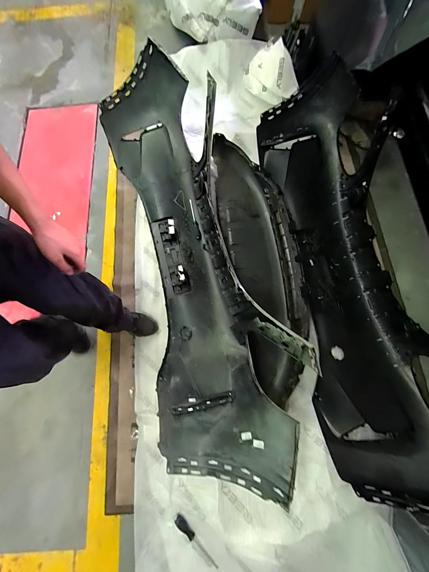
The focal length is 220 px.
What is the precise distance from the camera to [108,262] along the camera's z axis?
51.19 inches

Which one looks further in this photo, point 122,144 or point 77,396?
point 122,144

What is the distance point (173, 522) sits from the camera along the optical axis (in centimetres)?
103.3

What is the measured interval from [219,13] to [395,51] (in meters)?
1.186

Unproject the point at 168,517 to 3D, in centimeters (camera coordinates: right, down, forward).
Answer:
(-20.9, 102.8, 103.6)

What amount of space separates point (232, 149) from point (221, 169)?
0.151 meters

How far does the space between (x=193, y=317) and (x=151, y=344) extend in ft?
0.875

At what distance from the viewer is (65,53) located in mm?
1680

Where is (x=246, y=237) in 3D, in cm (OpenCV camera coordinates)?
(18.3, -29.1, 128.5)

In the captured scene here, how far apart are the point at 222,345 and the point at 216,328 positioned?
99mm

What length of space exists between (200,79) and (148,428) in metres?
2.128

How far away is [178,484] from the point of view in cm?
105.3

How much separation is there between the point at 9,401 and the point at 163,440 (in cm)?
86.8

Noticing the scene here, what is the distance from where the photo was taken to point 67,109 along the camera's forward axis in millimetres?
1563

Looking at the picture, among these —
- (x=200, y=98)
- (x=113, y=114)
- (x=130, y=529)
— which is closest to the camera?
(x=130, y=529)

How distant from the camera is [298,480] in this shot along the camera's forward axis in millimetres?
996

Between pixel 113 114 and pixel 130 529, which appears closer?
pixel 130 529

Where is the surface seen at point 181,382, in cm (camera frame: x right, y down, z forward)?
(-15.5, 43.1, 101.7)

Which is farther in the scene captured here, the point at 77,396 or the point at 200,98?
the point at 200,98

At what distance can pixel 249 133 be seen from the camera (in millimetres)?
1380

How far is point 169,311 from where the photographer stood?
3.897 ft

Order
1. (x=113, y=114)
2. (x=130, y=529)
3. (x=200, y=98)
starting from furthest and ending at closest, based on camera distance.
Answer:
(x=200, y=98)
(x=113, y=114)
(x=130, y=529)

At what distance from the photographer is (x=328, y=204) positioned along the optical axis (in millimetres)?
1323
